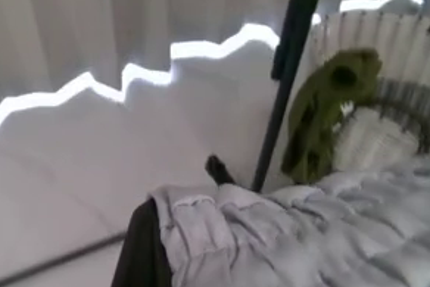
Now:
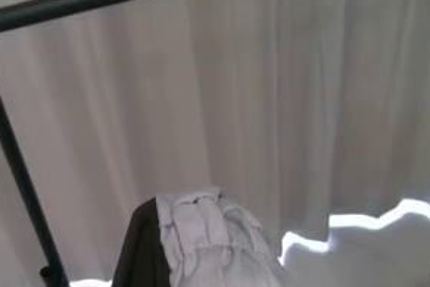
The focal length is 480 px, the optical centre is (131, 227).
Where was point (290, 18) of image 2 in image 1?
out of view
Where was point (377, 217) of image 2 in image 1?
[219, 43]
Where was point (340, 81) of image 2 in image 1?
out of view
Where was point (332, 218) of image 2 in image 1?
[173, 47]
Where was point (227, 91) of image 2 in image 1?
out of view
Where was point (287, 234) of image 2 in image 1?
[128, 67]
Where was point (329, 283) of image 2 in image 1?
[171, 116]
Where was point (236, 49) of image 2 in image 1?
out of view
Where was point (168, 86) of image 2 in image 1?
out of view
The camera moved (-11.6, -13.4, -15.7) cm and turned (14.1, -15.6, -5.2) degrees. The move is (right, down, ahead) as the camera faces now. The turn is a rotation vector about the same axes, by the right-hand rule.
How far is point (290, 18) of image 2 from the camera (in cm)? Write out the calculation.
In image 1: out of view, so can't triangulate
Depth ≈ 120.6 cm
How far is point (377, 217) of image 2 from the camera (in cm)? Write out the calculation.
In image 1: (219, 43)
Lens distortion: small
With the camera's turn undone = (219, 43) rotated by (-14.1, 15.6, 5.2) degrees = (367, 174)
Shift in y = 174 − 217 = -43 px
Pixels from centre = 174 − 227 = -53 px
Depth = (focal length × move down − pixels from centre × move ahead) ÷ shift = (480 × (-13.4) − (-53) × (-15.7)) ÷ (-43) = (-6432 − 832.1) ÷ (-43) = -7264.1 ÷ (-43) = 168.9 cm
